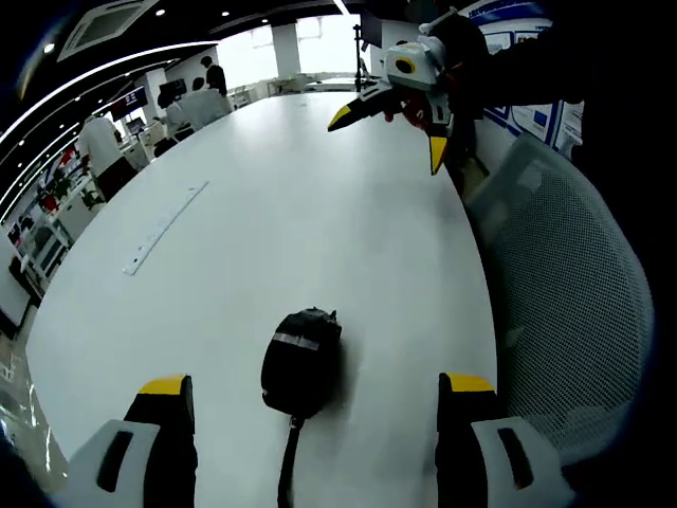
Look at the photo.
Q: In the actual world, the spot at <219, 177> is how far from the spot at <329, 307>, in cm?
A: Around 44.0 centimeters, point to point.
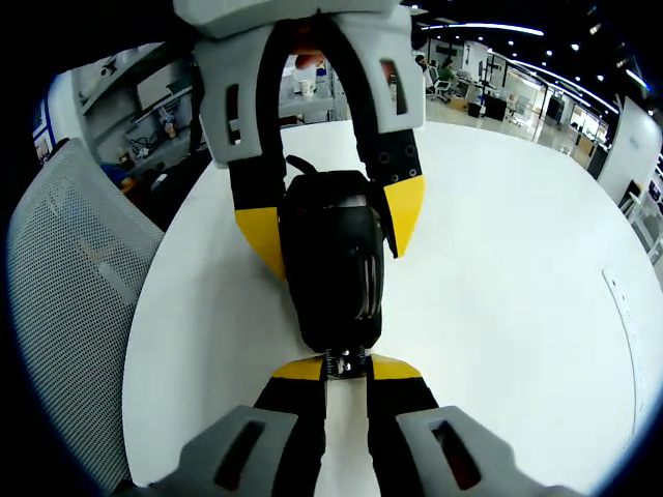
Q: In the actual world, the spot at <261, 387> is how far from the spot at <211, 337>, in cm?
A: Around 5.6 centimeters, point to point.
